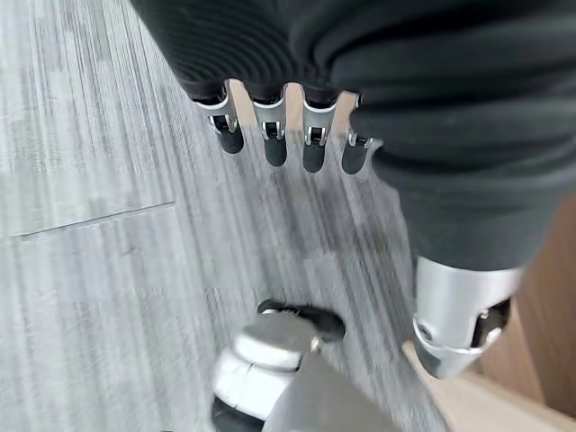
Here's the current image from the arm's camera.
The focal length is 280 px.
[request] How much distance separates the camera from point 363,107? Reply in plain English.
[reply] Point 363,107 sits 2.5 inches from the camera.
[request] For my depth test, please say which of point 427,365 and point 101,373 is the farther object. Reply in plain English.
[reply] Of point 427,365 and point 101,373, the more remote from the camera is point 101,373.
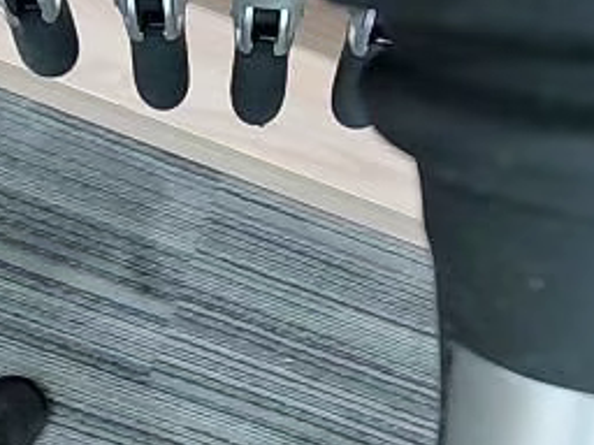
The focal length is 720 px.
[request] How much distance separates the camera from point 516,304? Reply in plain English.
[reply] Point 516,304 sits 2.9 inches from the camera.
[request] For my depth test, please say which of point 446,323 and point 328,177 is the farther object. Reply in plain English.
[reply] Of point 446,323 and point 328,177, the more remote from the camera is point 328,177.
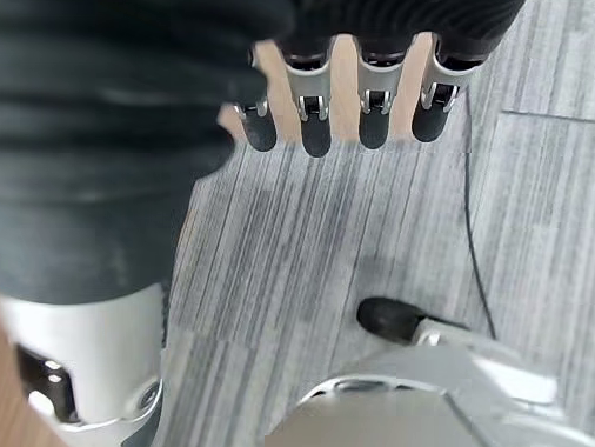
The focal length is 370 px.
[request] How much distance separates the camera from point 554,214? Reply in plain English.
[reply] Point 554,214 sits 22.6 inches from the camera.
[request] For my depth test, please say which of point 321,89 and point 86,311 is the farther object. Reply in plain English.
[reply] Of point 321,89 and point 86,311, the more remote from the camera is point 321,89.
